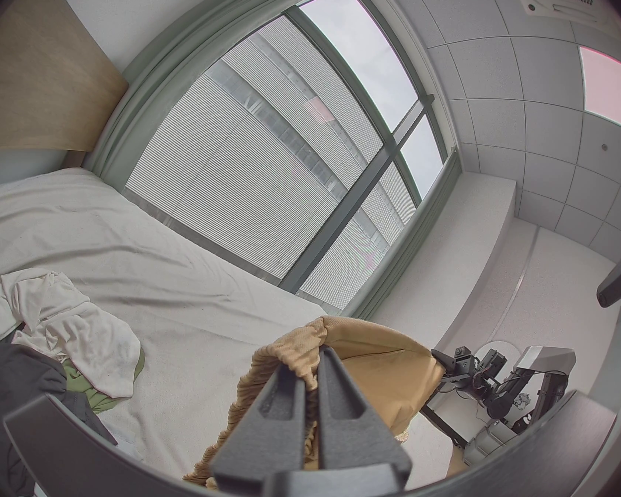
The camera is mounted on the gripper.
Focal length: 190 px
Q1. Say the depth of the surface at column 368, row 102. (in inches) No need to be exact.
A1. 52 in

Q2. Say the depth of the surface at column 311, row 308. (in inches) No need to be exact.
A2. 58 in

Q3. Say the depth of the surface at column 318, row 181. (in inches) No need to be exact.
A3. 55 in

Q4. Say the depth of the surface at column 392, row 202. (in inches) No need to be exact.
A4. 73 in

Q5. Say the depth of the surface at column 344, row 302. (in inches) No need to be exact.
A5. 76 in

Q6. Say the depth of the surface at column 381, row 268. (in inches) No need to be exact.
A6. 73 in

